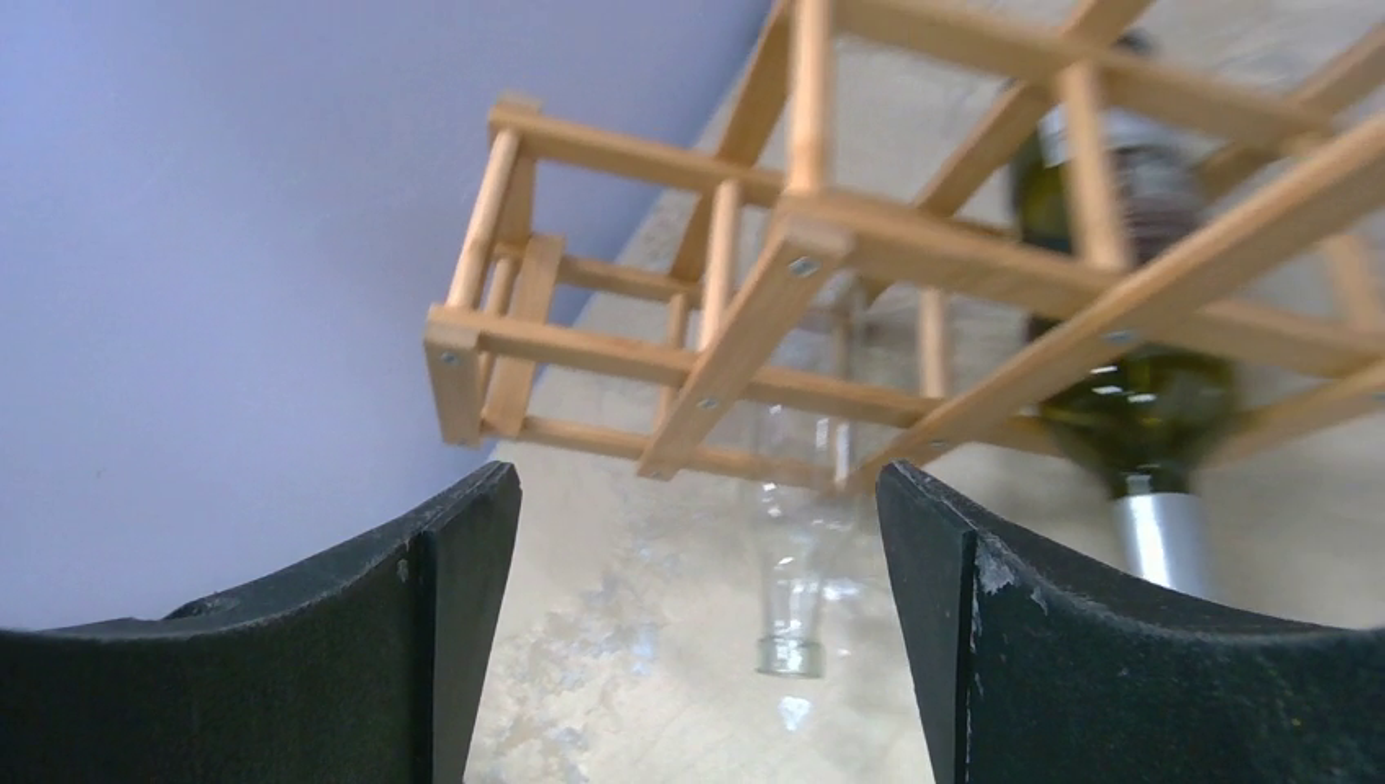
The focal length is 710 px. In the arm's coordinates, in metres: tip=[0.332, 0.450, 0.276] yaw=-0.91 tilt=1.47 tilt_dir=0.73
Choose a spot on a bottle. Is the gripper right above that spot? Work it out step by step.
Bottle: pixel (1142, 417)
Spot straight below the gripper: (985, 677)
Offset right in the image ≈ 0.092 m
Offset up in the image ≈ 0.068 m
Image right, in the arm's axes = (cos(yaw), sin(yaw)) = (cos(-0.91), sin(-0.91)) = (0.614, -0.790)
Image up, in the arm's axes = (-sin(yaw), cos(yaw)) = (0.790, 0.614)
Move = offset right * image right + offset up * image up = 0.092 * (0.614, -0.790) + 0.068 * (0.790, 0.614) = (0.110, -0.031) m
New position = tip + move = (0.332, 0.450) + (0.110, -0.031) = (0.442, 0.419) m
Length of the move = sqrt(0.110^2 + (-0.031)^2) = 0.114 m
Lined up (within 0.02 m)? 0.114 >= 0.02, so no
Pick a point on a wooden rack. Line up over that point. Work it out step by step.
Wooden rack: pixel (838, 229)
Spot straight below the gripper: (985, 677)
Offset right in the image ≈ 0.029 m (measured parallel to the ground, though from here the point appears left of the landing spot)
Offset up in the image ≈ 0.078 m
Image right, in the arm's axes = (cos(yaw), sin(yaw)) = (cos(-0.91), sin(-0.91)) = (0.614, -0.790)
Image up, in the arm's axes = (-sin(yaw), cos(yaw)) = (0.790, 0.614)
Move = offset right * image right + offset up * image up = 0.029 * (0.614, -0.790) + 0.078 * (0.790, 0.614) = (0.079, 0.025) m
New position = tip + move = (0.332, 0.450) + (0.079, 0.025) = (0.411, 0.475) m
Length of the move = sqrt(0.079^2 + 0.025^2) = 0.083 m
Lined up to begin with (within 0.02 m)? 0.083 >= 0.02, so no
